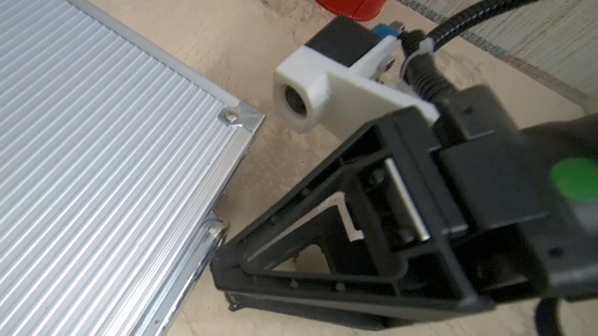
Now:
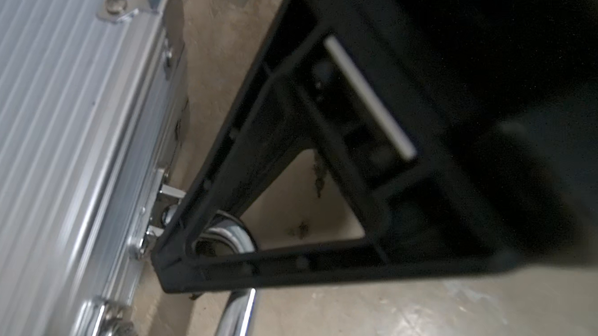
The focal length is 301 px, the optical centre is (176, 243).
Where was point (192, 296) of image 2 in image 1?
[204, 297]
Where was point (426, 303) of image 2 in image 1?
out of view
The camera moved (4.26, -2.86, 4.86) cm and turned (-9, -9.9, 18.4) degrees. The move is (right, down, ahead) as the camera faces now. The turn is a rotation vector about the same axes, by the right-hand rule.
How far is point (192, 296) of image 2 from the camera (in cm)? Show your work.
In image 1: (204, 297)
Lens distortion: small
Corrected for the turn = (204, 297) rotated by (9, 9.9, -18.4) degrees = (265, 231)
Parallax in x = 265 − 192 = 73 px
Pixels from centre = 265 − 176 = 89 px
Depth = (focal length × move right − pixels from centre × move ahead) ÷ parallax = (301 × 4.26 − 89 × 4.86) ÷ 73 = (1282.26 − 432.54) ÷ 73 = 849.72 ÷ 73 = 11.6 cm
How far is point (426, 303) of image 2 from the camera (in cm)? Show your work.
In image 1: out of view, so can't triangulate
Depth by eye ≈ 11.3 cm
